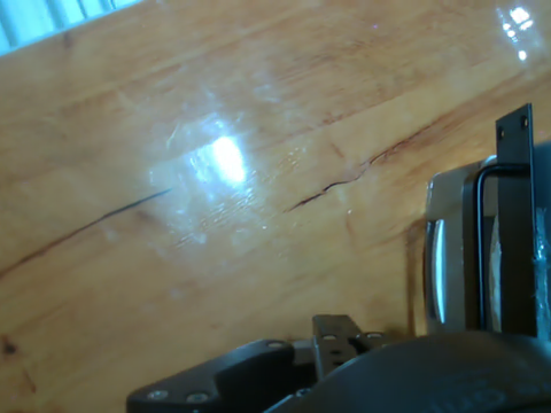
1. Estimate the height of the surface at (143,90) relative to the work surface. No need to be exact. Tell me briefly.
It's 0 centimetres up.
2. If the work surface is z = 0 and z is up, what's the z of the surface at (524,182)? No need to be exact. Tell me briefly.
Its height is 18 centimetres.
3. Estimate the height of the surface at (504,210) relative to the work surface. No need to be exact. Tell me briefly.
It's 16 centimetres up.
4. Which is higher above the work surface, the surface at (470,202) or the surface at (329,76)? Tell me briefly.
The surface at (470,202) is higher.
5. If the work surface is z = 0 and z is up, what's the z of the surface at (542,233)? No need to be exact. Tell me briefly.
It's 19 centimetres up.
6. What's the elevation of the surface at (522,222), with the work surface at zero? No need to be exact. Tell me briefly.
It's 18 centimetres up.
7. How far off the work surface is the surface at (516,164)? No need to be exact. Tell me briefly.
Its height is 18 centimetres.
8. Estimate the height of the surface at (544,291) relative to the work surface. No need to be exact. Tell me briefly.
Its height is 19 centimetres.
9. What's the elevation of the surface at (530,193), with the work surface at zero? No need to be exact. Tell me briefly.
Its height is 19 centimetres.
